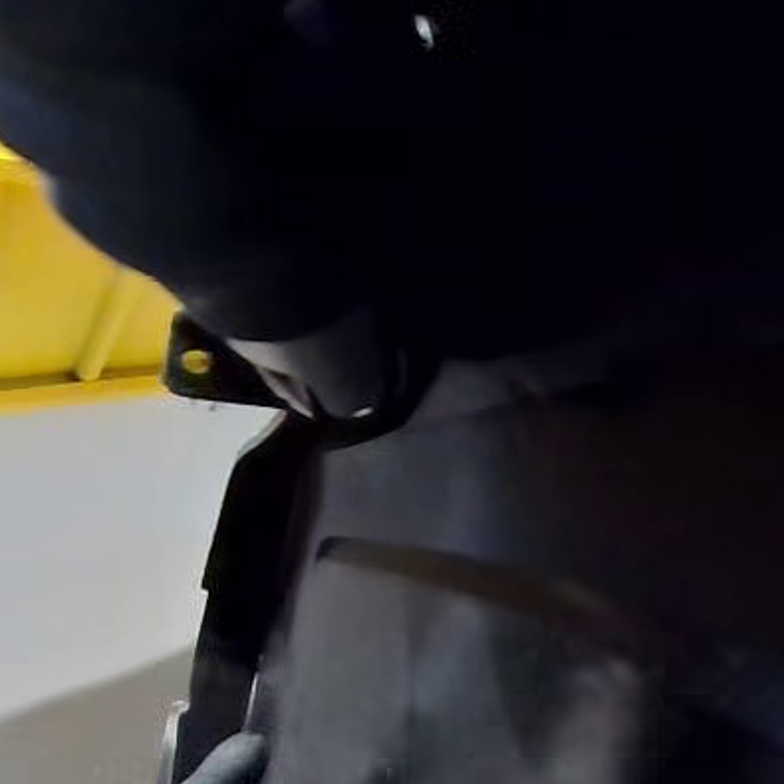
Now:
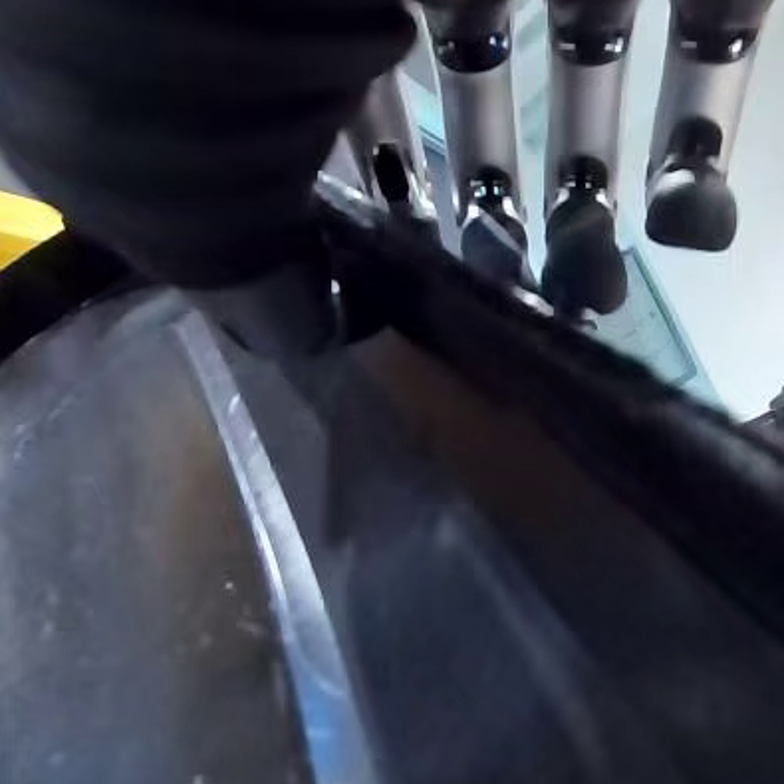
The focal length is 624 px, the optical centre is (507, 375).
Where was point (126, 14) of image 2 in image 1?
moved
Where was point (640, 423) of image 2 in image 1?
on the gripper
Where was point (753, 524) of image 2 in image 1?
on the gripper
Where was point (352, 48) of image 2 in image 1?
on the gripper
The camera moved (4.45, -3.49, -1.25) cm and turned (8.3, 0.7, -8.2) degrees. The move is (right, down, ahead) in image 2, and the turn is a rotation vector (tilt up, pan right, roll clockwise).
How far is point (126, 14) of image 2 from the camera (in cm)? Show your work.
Match in image 1: it moved, so can't triangulate
Estimated depth ≈ 8.3 cm
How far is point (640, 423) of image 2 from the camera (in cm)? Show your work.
Match in image 1: it moves with the camera, so can't triangulate
Estimated depth ≈ 7.0 cm
